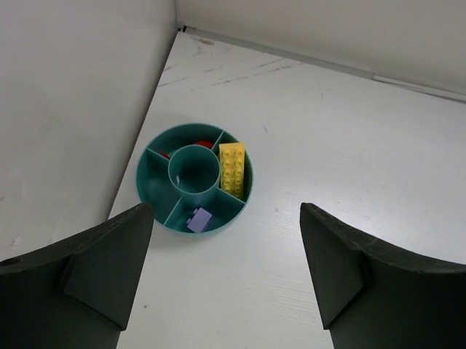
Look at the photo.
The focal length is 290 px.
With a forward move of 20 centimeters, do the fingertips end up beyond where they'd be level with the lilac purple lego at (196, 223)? Yes.
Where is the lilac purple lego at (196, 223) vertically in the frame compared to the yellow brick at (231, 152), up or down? Down.
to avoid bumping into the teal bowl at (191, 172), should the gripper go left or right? Right.
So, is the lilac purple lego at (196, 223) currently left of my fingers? Yes.
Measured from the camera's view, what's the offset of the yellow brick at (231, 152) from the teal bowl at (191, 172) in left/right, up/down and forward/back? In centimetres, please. Right by 6.1 centimeters; up by 2.4 centimeters; back by 6.8 centimeters.
